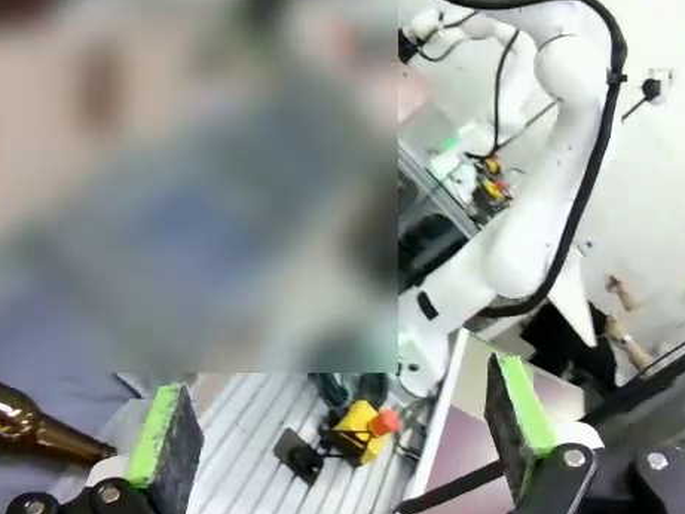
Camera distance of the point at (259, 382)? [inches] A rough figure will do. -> Maybe 32 in.
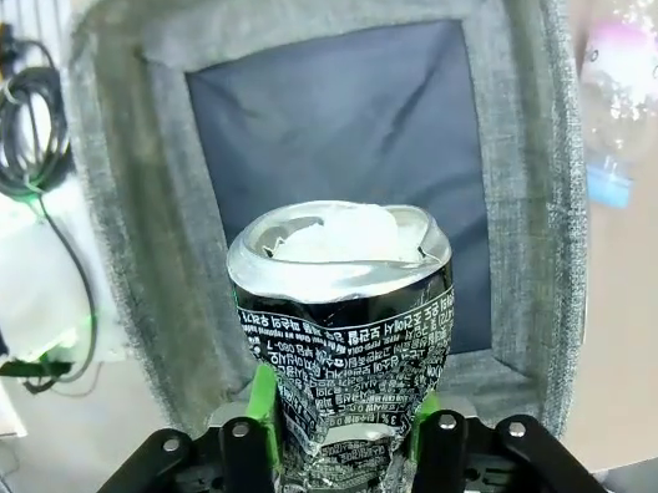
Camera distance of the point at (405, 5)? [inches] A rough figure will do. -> Maybe 9 in.
